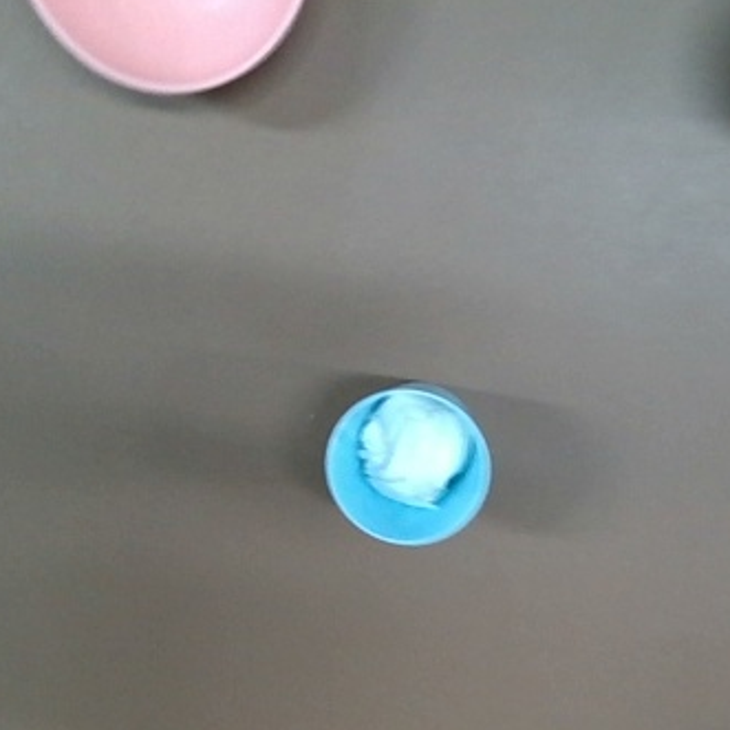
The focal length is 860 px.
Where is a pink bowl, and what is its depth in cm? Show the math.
Position in the image: (166, 12)
Opposite edges: (45, 25), (292, 25)
Span in the image = 292 - 45 = 247 px
Actual span ≈ 11.1 cm
Depth = focal length × actual span / span in the image = 860 × 11.1 / 247 = 38.6 cm
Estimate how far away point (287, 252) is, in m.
0.46
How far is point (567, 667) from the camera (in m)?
0.52
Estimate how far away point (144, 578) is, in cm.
51.4
